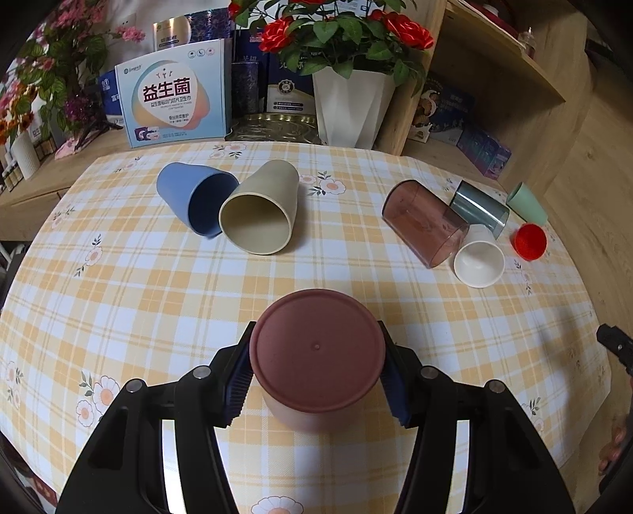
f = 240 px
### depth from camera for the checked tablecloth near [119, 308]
About 7.4 inches from the camera.

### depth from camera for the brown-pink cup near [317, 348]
About 3.5 inches from the camera.

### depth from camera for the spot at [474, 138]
About 23.1 inches from the camera.

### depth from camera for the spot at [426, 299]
About 9.6 inches from the camera.

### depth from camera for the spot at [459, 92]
About 20.7 inches from the camera.

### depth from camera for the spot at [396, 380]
About 3.0 inches from the camera.

